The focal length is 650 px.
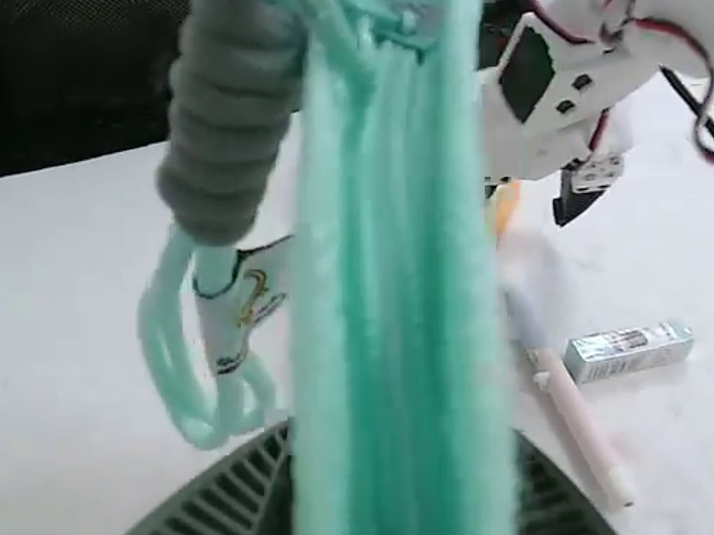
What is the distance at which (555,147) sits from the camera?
0.294 meters

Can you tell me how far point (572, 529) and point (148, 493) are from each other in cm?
21.9

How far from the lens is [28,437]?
11.44 inches

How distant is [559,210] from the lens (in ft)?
1.178

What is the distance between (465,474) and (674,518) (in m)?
0.223

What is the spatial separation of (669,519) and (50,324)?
30.4 centimetres

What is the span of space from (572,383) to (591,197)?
9.8cm

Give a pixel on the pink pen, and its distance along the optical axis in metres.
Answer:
(575, 429), 0.283 metres

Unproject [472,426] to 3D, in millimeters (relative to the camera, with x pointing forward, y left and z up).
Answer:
(79, -14, -19)

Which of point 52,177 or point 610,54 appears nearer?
point 610,54

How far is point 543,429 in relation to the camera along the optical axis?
0.945 ft

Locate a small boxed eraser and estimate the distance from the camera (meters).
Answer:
(627,353), 0.304 meters

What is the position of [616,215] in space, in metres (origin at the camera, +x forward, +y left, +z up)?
(0.407, -0.160, 0.032)

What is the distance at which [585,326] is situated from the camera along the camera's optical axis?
13.22 inches

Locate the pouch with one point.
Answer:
(394,306)

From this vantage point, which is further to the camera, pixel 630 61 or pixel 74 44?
pixel 74 44

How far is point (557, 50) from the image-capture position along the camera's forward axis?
0.253 meters

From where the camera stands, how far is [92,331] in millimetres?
338

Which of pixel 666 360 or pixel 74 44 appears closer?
pixel 666 360

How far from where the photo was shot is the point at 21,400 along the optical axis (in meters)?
0.306
